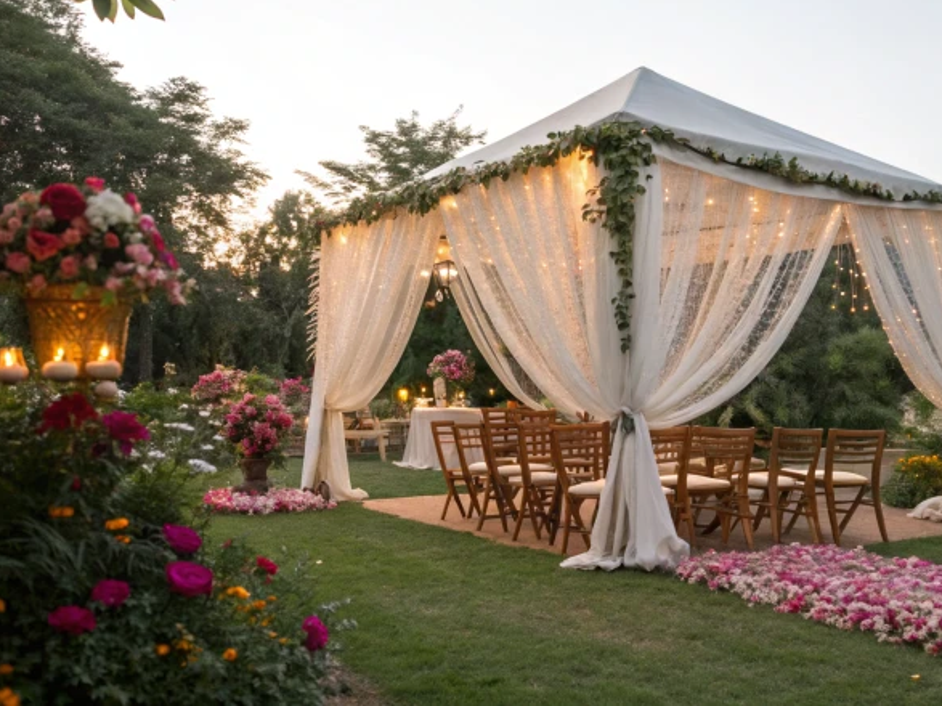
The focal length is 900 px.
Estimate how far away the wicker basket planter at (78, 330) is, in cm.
260.5
